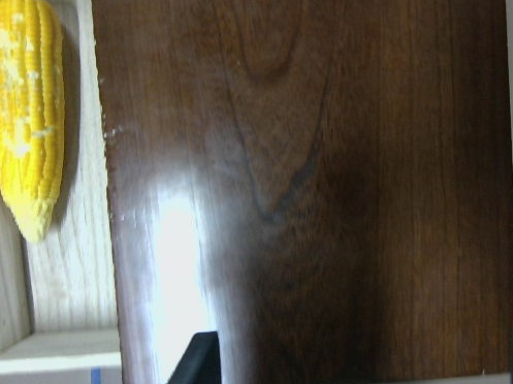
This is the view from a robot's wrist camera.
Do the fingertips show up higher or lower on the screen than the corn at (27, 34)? Lower
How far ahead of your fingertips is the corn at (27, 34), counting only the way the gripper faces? About 19 cm
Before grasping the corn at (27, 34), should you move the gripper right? No
